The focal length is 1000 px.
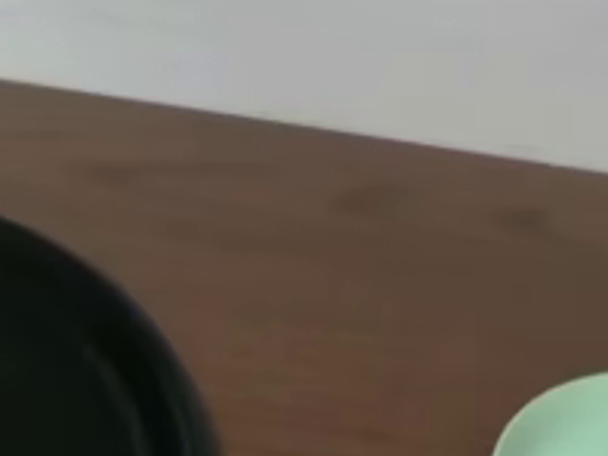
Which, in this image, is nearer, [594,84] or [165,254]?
[165,254]

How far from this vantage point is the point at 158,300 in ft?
1.427

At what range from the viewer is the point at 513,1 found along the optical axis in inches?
22.86

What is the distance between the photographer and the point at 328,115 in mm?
623

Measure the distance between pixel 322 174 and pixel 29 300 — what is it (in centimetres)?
21.5

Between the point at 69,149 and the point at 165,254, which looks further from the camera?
the point at 69,149

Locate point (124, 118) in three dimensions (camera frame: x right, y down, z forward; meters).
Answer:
(-0.109, -0.066, 0.600)

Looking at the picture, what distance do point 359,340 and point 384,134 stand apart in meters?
0.223

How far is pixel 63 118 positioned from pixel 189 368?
24.7cm

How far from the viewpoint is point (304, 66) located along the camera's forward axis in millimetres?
607

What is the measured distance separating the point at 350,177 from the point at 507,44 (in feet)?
0.401

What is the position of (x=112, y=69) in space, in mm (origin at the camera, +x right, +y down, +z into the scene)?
(-119, -98, 614)

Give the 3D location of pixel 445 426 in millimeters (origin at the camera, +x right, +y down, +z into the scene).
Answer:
(54, 77, 391)

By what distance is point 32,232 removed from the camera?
42.5cm

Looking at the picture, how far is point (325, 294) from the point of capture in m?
0.461

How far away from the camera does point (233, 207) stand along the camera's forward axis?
520 mm

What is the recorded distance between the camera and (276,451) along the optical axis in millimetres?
362

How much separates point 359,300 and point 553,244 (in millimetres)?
131

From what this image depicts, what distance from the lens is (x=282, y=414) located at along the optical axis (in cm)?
38.0

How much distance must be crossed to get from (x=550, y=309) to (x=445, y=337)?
0.205 ft
